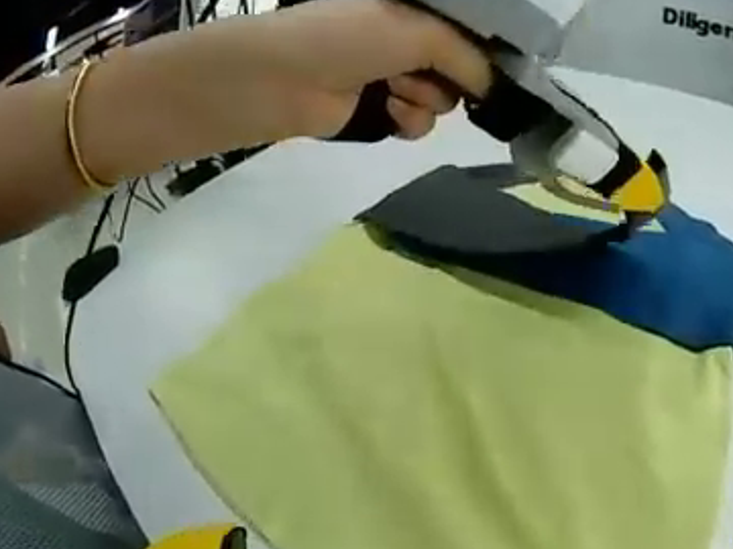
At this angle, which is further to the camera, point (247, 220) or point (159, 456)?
point (247, 220)

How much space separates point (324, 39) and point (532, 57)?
71 mm

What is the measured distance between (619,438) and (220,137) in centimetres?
23.0

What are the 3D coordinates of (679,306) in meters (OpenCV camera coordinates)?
(0.211, 0.015, 0.237)

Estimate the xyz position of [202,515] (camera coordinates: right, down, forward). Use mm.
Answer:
(-104, 130, 208)

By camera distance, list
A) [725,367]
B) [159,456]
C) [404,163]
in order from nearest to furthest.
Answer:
[725,367]
[159,456]
[404,163]

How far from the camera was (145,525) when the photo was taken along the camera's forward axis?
20.9 centimetres

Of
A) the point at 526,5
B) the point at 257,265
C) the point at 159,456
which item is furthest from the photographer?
the point at 257,265

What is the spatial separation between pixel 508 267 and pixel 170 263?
0.369m

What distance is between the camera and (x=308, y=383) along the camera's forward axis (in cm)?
26.5

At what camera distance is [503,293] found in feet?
0.949

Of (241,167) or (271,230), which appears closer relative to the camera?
(271,230)

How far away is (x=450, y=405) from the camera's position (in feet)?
0.741

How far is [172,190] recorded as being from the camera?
10.829 ft

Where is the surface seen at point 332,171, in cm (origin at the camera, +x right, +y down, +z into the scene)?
(-4.8, -13.3, 55.0)

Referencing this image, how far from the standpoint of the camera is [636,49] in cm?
194.8

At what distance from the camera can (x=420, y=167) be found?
1.654 feet

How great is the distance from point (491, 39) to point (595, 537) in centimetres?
21.2

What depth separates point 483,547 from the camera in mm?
158

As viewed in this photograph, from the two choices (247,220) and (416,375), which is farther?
(247,220)

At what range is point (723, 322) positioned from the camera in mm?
212

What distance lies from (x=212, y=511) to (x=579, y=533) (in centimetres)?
19.7

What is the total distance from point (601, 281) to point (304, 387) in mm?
218
